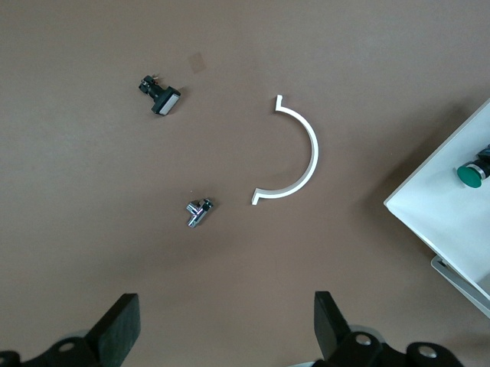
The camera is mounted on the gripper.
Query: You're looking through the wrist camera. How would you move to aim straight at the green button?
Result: 33.5 cm to the right, 5.7 cm up
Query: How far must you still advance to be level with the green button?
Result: 27.7 cm
